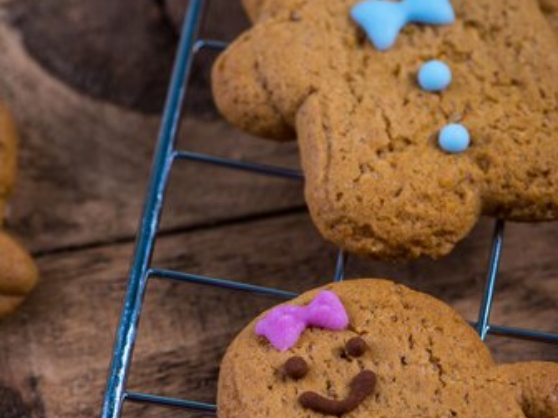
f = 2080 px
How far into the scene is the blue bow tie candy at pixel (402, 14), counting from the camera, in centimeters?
44.8 centimeters
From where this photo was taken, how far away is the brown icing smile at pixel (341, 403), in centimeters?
40.4 centimeters
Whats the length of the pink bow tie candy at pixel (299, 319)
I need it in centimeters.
1.8 centimeters
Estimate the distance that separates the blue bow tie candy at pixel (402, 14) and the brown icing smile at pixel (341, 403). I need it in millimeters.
95 millimeters
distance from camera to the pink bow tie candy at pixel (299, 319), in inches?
16.3 inches
